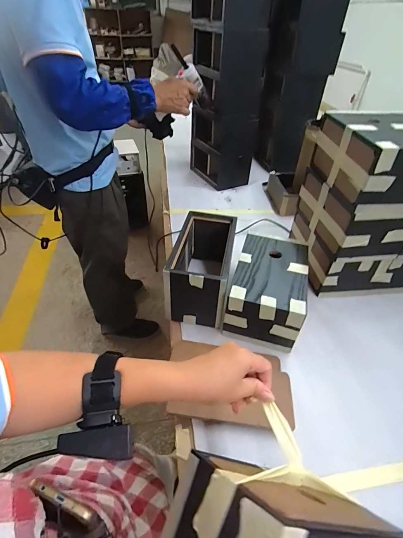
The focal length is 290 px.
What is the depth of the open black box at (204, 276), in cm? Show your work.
Edge pixels: (205, 212), (188, 323)
True size ≈ 23.8 cm
Size in the image = √((205 − 188)² + (323 − 212)²) = 112 px
Depth = focal length × true size ÷ size in the image = 290 × 23.8 ÷ 112 = 61.6 cm
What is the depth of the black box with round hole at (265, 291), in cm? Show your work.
Edge pixels: (286, 240), (257, 340)
True size ≈ 21.1 cm
Size in the image = √((286 − 257)² + (340 − 240)²) = 104 px
Depth = focal length × true size ÷ size in the image = 290 × 21.1 ÷ 104 = 58.8 cm
